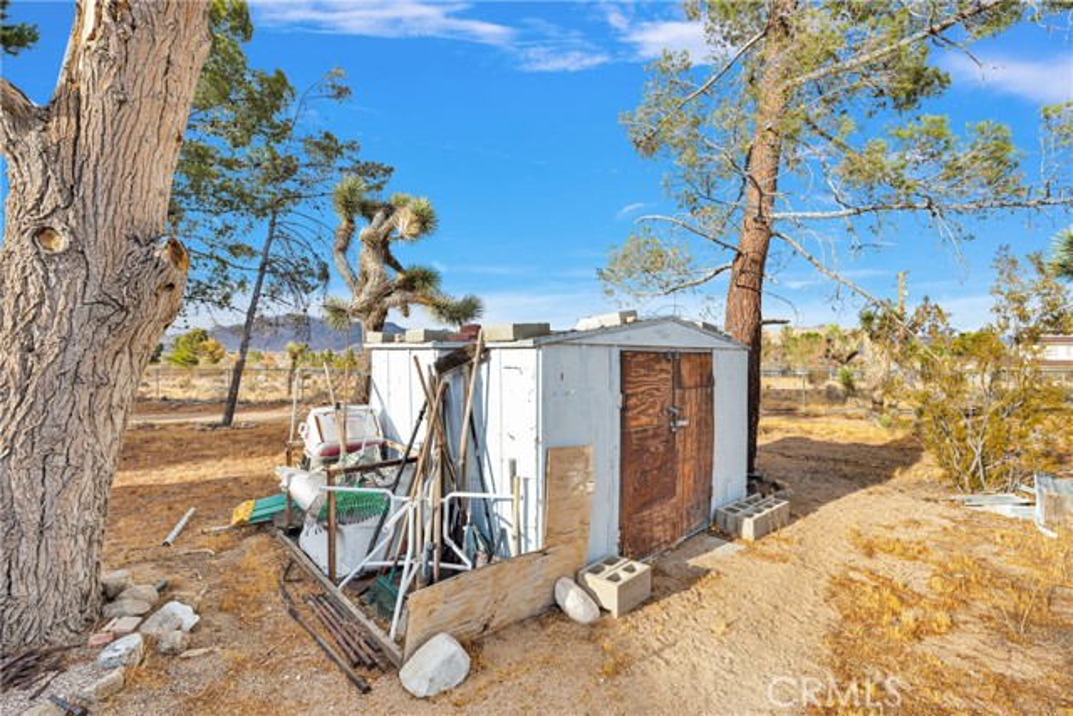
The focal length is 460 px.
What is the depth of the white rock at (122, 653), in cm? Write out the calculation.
Edge pixels: (96, 656), (144, 650)
Physical size: about 29.3 cm
Size in pixels = sqrt((144 - 96)^2 + (656 - 650)^2) = 48 px
Depth = focal length * physical size / size in pixels = 460 * 29.3 / 48 = 280.8 cm
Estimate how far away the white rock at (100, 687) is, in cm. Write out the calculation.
Edge pixels: (82, 700), (127, 671)
Physical size: about 30.0 cm
Size in pixels = sqrt((127 - 82)^2 + (700 - 671)^2) = 54 px
Depth = focal length * physical size / size in pixels = 460 * 30.0 / 54 = 255.6 cm
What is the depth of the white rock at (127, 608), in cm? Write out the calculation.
Edge pixels: (102, 609), (152, 606)
Physical size: about 36.1 cm
Size in pixels = sqrt((152 - 102)^2 + (609 - 606)^2) = 50 px
Depth = focal length * physical size / size in pixels = 460 * 36.1 / 50 = 332.1 cm
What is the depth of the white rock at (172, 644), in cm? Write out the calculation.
Edge pixels: (156, 641), (189, 641)
Physical size: about 21.2 cm
Size in pixels = 189 - 156 = 33 px
Depth = focal length * physical size / size in pixels = 460 * 21.2 / 33 = 295.5 cm
